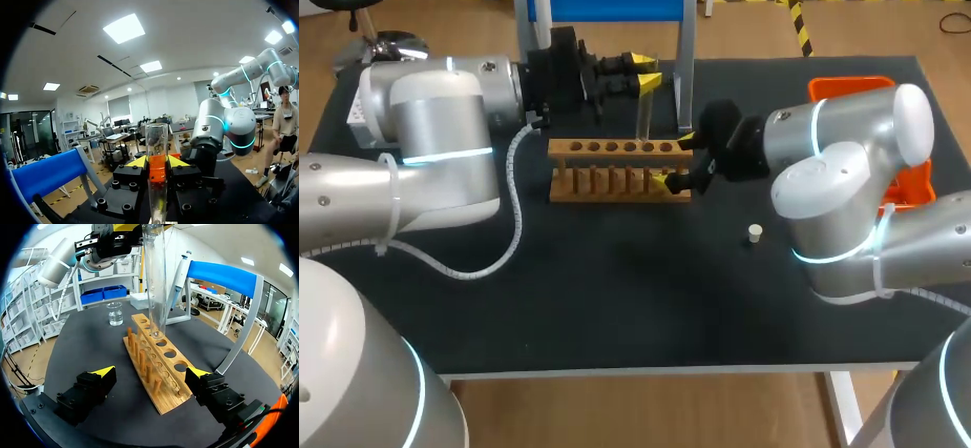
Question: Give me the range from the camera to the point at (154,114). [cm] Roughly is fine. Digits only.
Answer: 534

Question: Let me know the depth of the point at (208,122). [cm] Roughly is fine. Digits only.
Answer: 25

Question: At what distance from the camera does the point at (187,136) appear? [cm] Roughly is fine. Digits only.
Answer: 351

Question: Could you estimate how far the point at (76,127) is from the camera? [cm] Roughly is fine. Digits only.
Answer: 380

